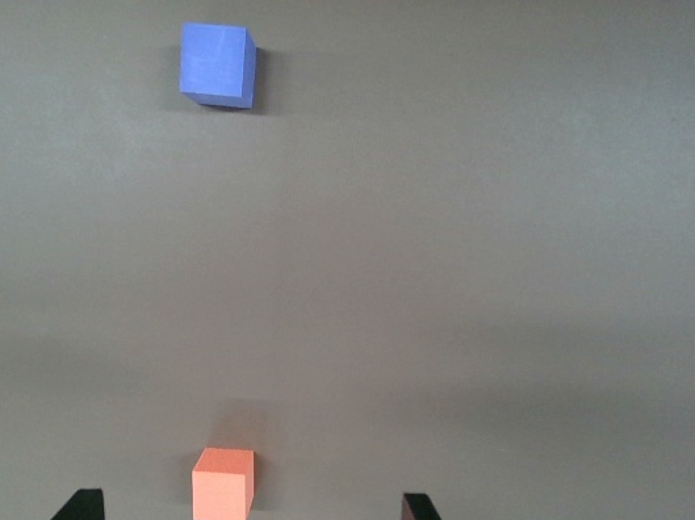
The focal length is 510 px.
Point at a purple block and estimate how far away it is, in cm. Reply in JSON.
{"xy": [217, 63], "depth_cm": 46.9}
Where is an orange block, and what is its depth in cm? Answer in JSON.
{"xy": [222, 483], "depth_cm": 56.9}
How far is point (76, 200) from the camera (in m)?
0.568
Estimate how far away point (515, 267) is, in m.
0.544
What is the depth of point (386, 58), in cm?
51.0
